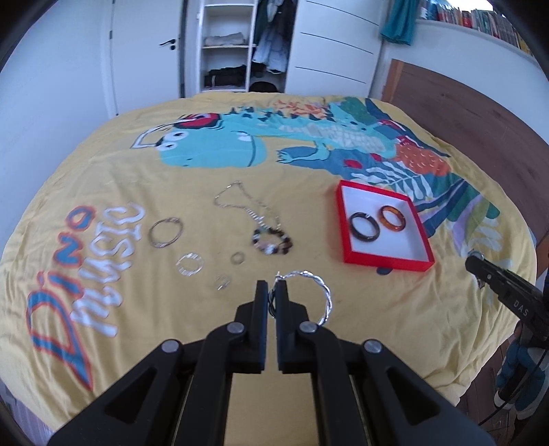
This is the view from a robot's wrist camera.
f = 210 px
**Question:** Which is the more faraway one, the surface at 247,326 or the surface at 409,213? Use a full sentence.
**Answer:** Depth comparison of the surface at 247,326 and the surface at 409,213: the farther is the surface at 409,213.

**Question:** Answer this for the image: the surface at 171,290 closer to the camera than the surface at 171,189?
**Answer:** Yes.

**Question:** what is distance of the surface at 113,236 to the camera
Tell me briefly.
**Answer:** The depth of the surface at 113,236 is 329 mm.

**Question:** Determine whether the surface at 390,285 or the surface at 317,223 is closer to the camera. Use a full sentence.
**Answer:** When the surface at 390,285 and the surface at 317,223 are compared by distance to the camera, the closer is the surface at 390,285.

**Question:** Measure the straight-line distance from the surface at 171,290 to the surface at 113,236. Use a full sentence.
**Answer:** Taking depth into account, the surface at 171,290 and the surface at 113,236 are 183 mm apart.

